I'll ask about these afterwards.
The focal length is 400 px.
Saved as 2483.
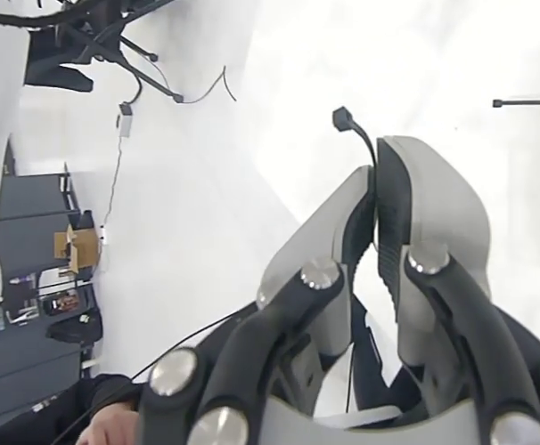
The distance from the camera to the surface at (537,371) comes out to 0.07 meters.
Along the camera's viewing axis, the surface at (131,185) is 3.69 meters out.
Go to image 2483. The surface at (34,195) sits 4.88 meters from the camera.
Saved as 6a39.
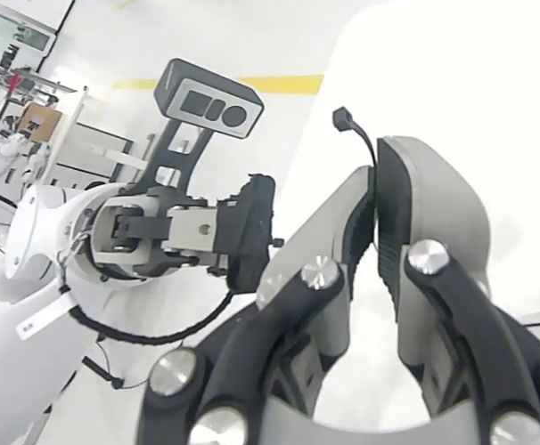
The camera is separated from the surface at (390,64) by 0.47 meters.
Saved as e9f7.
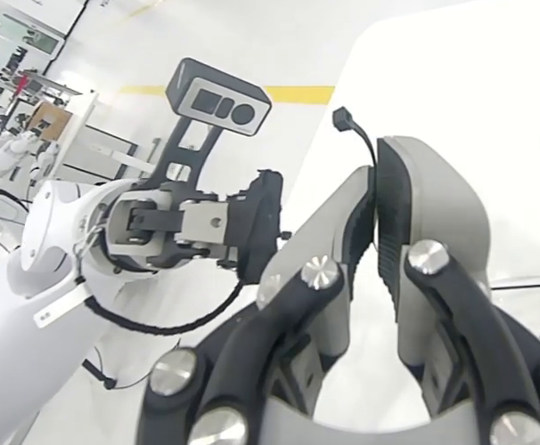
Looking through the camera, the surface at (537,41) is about 0.36 meters away.
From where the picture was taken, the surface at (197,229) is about 0.23 meters away.
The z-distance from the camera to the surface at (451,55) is 0.45 meters.
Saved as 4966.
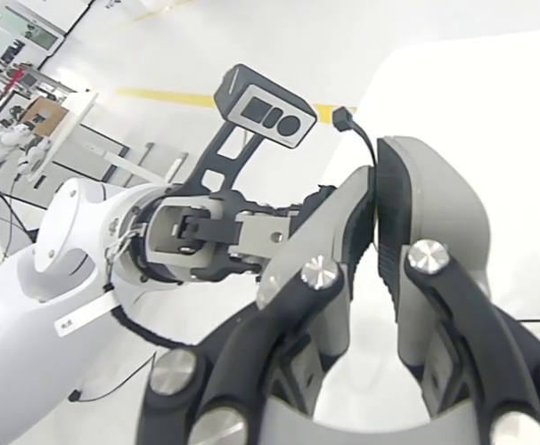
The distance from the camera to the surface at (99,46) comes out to 5.92 meters.
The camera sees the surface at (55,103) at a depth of 2.70 meters.
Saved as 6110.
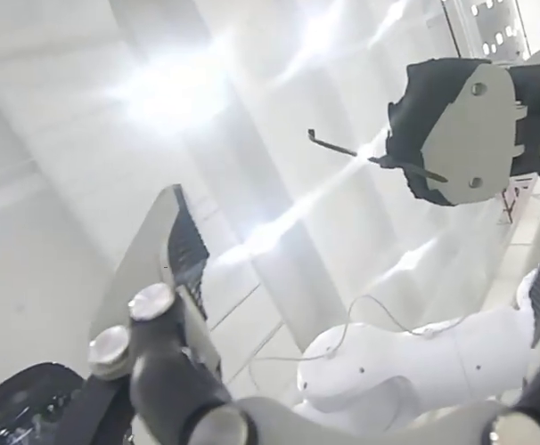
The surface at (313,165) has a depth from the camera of 5.46 meters.
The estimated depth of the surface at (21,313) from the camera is 4.75 meters.
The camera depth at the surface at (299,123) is 5.44 meters.
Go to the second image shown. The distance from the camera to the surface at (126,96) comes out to 4.46 meters.
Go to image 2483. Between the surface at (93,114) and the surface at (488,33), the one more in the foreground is the surface at (488,33).
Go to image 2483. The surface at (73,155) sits 4.87 meters from the camera.
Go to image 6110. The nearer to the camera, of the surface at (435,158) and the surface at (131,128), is the surface at (435,158).
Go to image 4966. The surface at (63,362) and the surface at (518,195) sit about 0.42 meters from each other.
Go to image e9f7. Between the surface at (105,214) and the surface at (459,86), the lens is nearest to the surface at (105,214).
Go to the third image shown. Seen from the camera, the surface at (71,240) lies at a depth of 0.35 meters.
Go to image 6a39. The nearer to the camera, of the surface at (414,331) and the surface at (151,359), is the surface at (414,331).
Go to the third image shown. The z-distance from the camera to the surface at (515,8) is 0.39 meters.
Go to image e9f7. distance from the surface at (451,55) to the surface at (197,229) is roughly 0.41 meters
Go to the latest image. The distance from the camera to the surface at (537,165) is 0.15 meters.
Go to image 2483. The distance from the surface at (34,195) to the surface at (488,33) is 5.27 meters.
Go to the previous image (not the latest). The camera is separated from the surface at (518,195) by 0.36 meters.
